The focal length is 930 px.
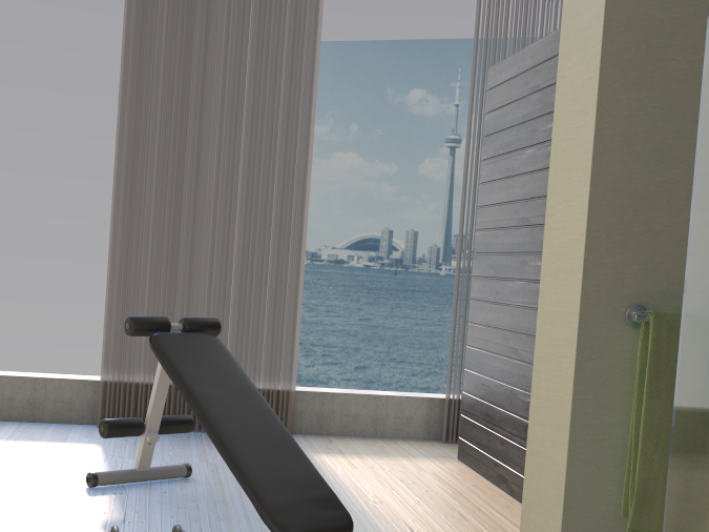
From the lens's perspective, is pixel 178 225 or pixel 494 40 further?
pixel 494 40

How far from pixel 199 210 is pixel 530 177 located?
192 cm

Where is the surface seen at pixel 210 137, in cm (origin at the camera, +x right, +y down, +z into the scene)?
(-82, -73, 530)

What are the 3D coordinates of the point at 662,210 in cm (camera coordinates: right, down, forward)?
(59, -11, 184)

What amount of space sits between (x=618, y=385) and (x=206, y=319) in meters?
2.43

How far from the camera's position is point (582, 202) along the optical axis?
1835 millimetres

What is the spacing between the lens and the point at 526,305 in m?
4.35

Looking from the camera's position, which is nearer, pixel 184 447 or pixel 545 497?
pixel 545 497

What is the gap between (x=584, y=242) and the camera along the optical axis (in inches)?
71.3

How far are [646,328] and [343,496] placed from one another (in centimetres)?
252

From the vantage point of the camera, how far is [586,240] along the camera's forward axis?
181 cm

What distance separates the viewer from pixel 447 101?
3515cm

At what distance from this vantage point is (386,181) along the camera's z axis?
35.8m

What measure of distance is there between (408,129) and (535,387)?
34093mm

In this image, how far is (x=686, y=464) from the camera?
4.79ft

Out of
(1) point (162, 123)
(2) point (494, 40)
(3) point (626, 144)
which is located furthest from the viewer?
(2) point (494, 40)

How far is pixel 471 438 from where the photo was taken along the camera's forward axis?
4.95 m

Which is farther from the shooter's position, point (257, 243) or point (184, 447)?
point (257, 243)

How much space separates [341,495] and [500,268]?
1.42 metres

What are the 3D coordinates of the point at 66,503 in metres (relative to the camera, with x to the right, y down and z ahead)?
(-1.14, 0.94, 3.60)

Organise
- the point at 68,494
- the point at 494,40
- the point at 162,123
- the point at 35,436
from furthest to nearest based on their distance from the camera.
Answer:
the point at 494,40, the point at 162,123, the point at 35,436, the point at 68,494

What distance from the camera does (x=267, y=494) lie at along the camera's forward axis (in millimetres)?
3153

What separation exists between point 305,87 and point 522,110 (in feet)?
4.61
